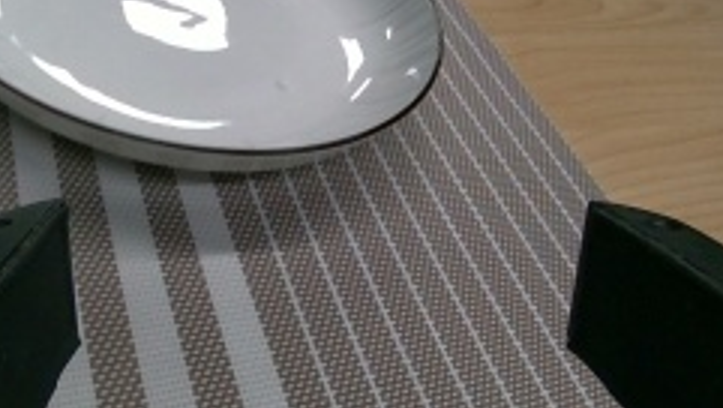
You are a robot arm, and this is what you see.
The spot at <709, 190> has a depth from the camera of 29.2 cm.
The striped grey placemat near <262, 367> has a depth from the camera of 16.5 cm.
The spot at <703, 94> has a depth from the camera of 34.7 cm.
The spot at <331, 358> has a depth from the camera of 17.4 cm.
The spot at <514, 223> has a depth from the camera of 23.5 cm.
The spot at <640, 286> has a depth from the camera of 8.6 cm.
